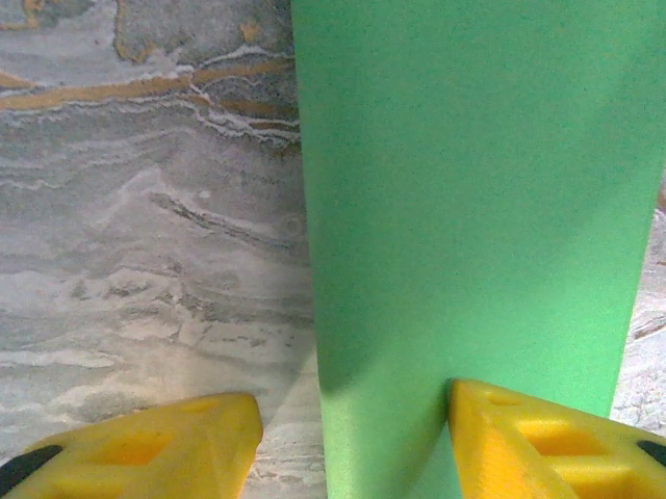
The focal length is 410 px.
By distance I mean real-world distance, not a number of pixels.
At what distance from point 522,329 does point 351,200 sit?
0.186 ft

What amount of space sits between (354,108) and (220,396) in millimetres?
62

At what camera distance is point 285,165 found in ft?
0.25

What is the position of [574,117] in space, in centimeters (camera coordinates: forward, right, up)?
(8.8, 5.2, 2.9)

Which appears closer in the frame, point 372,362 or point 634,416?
point 372,362

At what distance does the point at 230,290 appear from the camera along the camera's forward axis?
8.0 cm

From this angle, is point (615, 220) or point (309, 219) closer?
point (309, 219)

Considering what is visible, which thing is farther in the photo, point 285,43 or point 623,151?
point 623,151

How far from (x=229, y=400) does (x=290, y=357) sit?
0.60 inches

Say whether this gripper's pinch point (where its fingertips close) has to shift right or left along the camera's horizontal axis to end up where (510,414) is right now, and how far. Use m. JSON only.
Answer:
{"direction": "right", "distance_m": 0.029}

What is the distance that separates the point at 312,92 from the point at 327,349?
0.05 meters

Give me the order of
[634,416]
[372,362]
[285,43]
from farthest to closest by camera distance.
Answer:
[634,416] > [372,362] > [285,43]

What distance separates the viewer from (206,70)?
0.07 meters

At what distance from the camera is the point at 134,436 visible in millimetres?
71

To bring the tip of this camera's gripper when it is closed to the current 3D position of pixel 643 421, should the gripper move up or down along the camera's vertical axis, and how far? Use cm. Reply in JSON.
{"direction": "down", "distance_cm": 2.0}

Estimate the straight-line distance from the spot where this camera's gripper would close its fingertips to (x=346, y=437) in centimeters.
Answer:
0.9

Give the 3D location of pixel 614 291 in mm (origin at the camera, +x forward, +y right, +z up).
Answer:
(107, 73, -11)

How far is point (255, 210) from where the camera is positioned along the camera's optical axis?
0.08 metres

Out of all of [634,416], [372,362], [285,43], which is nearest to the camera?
[285,43]

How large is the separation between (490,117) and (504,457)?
0.06 metres

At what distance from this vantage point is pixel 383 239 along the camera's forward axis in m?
0.08

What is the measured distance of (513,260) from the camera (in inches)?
3.72

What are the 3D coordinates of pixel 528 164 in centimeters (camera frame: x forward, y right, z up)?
(8.8, 4.1, 1.9)

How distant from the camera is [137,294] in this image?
0.249 ft

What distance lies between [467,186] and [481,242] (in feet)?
0.04

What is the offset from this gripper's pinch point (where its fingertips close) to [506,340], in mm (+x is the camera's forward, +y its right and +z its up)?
(8, 40, 13)

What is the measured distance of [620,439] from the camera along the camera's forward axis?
6.3 centimetres
